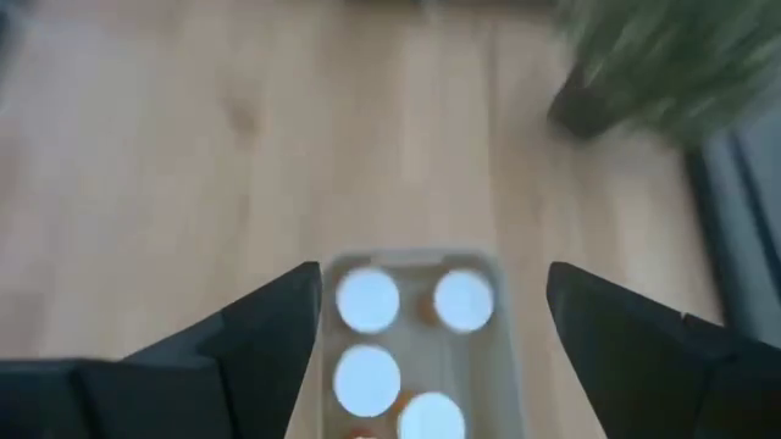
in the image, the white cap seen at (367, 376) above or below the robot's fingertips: Below.
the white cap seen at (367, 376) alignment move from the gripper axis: Left 1.0 in, then down 5.0 in.
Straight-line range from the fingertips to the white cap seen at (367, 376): 6.6 in.
